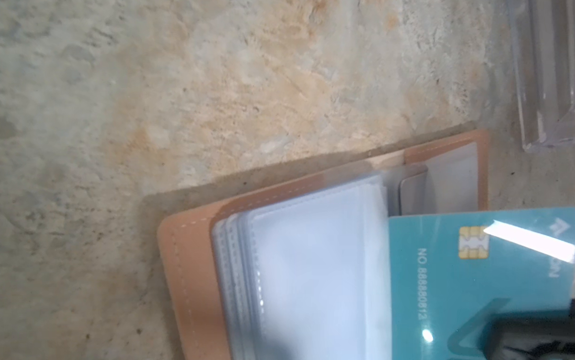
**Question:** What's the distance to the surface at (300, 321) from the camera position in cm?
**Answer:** Around 10.5 cm.

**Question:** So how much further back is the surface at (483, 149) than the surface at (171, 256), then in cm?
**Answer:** Around 8.7 cm.

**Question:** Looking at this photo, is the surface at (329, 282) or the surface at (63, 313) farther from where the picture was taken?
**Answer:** The surface at (329, 282).

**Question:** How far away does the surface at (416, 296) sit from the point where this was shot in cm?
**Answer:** Around 12.4 cm.

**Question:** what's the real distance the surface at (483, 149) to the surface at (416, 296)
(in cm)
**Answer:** Around 8.4 cm.

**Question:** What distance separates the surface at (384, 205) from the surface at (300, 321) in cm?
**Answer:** Around 5.2 cm.

